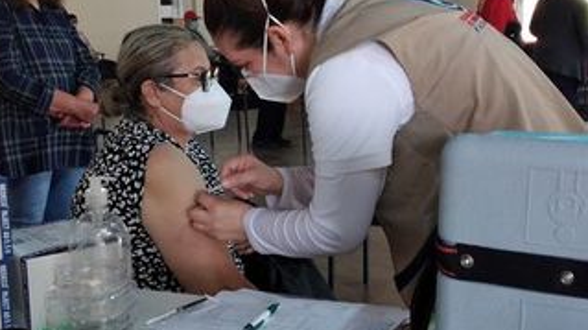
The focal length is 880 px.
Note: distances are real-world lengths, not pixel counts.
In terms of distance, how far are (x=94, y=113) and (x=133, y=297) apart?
1518 mm

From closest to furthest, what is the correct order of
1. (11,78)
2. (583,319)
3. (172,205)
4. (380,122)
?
(583,319), (380,122), (172,205), (11,78)

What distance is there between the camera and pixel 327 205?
55.7 inches

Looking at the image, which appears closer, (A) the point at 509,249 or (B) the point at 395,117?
(A) the point at 509,249

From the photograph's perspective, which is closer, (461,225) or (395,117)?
(461,225)

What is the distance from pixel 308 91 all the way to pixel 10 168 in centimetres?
177

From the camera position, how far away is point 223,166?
1804 millimetres

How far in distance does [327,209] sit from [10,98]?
176 centimetres

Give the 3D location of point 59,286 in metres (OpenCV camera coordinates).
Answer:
(-0.37, 0.19, 1.41)

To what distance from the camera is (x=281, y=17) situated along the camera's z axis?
4.84ft

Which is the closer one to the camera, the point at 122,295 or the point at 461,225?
the point at 461,225

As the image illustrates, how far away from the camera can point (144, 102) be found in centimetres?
200

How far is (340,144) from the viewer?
4.42ft

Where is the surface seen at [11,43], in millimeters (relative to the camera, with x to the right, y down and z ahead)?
(-901, -388, 2851)

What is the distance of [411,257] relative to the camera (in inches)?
57.3

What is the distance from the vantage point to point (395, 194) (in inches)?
55.9

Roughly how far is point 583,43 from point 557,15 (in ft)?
0.85

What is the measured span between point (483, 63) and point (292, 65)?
35cm

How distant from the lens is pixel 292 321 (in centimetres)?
140

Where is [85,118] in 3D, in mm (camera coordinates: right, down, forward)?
(-692, -153, 2956)

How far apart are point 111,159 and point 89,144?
1.23 meters

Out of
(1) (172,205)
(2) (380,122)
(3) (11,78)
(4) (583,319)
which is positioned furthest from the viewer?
(3) (11,78)

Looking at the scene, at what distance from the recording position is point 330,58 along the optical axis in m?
1.32
